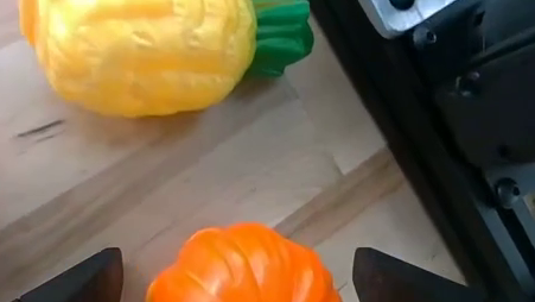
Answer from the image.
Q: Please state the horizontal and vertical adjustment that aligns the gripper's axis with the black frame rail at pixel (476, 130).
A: Right 6.1 centimeters, up 3.6 centimeters
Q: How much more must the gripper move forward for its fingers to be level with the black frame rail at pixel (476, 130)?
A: 0.8 centimeters
